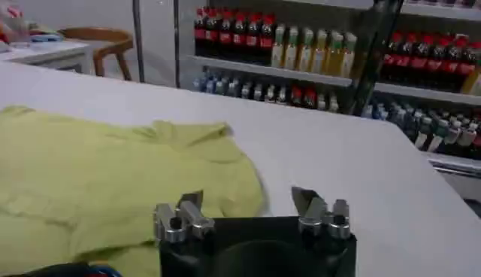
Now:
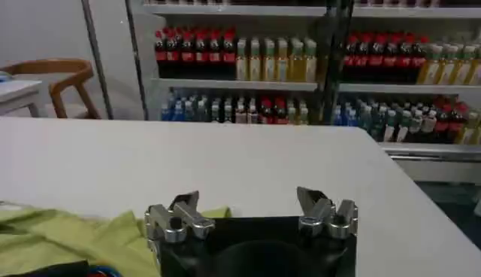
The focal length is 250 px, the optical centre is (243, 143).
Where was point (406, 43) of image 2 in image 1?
[455, 47]
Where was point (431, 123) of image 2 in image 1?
[469, 136]
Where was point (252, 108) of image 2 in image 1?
[282, 96]
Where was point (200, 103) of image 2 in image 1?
[231, 85]
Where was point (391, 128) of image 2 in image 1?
[424, 136]
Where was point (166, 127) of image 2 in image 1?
[198, 98]
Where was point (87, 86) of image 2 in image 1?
[127, 57]
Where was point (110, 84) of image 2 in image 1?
[147, 58]
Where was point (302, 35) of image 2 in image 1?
[344, 27]
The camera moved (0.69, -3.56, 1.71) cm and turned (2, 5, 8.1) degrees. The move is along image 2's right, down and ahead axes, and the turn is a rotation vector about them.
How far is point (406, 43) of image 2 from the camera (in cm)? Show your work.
Match in image 1: (455, 47)
Lens distortion: small
With the camera's turn undone = (455, 47) rotated by (-2, -5, -8.1) degrees = (404, 37)
Parallax in y = 37 - 43 = -6 px, too small to triangulate
Estimated depth ≈ 123.8 cm
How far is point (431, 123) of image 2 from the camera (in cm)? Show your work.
Match in image 1: (469, 136)
Lens distortion: small
With the camera's turn undone = (469, 136) rotated by (-2, -5, -8.1) degrees = (429, 117)
Parallax in y = 117 - 123 = -6 px, too small to triangulate
Estimated depth ≈ 135.7 cm
